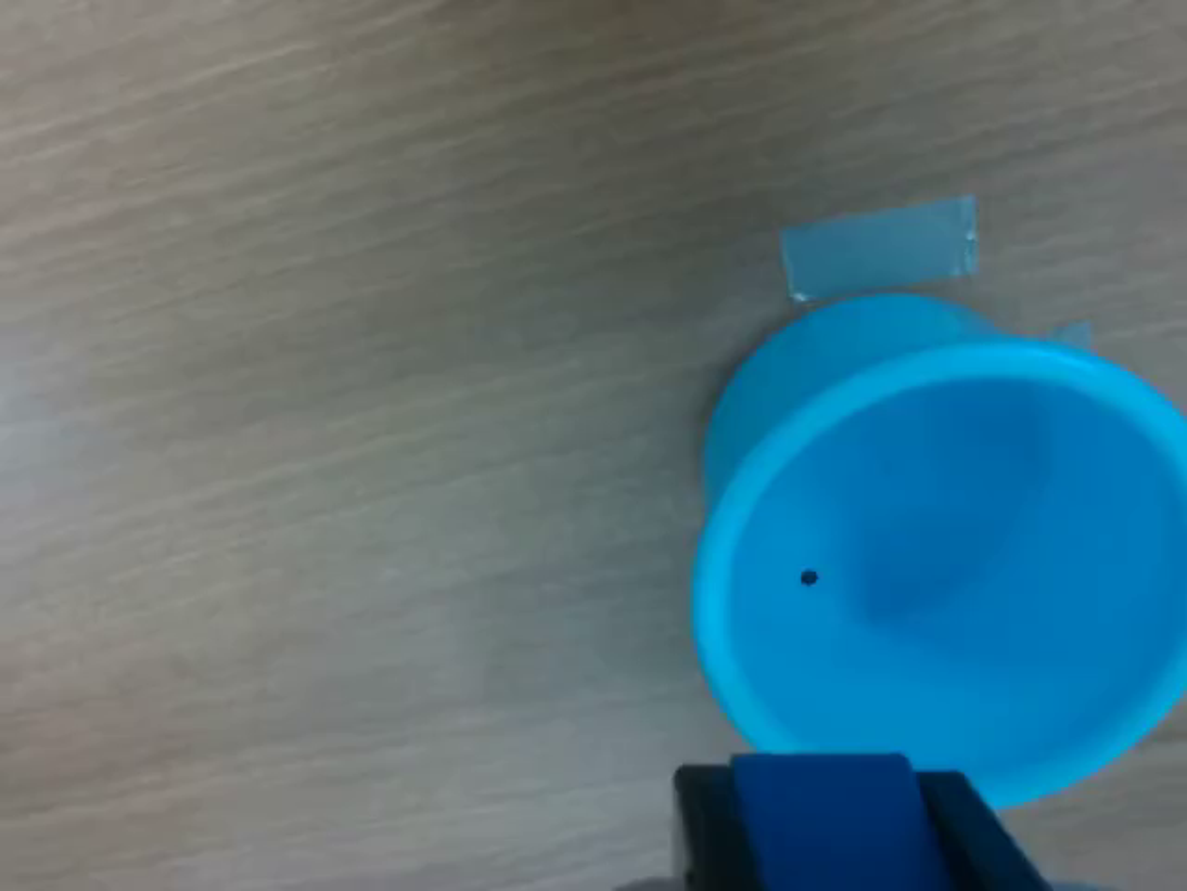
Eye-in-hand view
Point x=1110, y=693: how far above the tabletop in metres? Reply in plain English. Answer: It's 0.068 m up.
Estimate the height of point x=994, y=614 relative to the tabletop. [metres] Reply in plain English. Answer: Its height is 0.028 m.
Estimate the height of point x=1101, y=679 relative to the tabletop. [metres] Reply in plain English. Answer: Its height is 0.064 m.
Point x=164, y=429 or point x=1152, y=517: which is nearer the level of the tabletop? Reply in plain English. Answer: Point x=164, y=429 is lower.
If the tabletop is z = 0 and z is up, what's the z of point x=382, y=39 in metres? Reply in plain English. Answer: Its height is 0.000 m.
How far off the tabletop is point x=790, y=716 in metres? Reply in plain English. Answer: It's 0.065 m up.
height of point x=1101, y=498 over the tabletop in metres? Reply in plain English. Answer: It's 0.036 m up.
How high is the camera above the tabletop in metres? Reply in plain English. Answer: It's 0.264 m up.
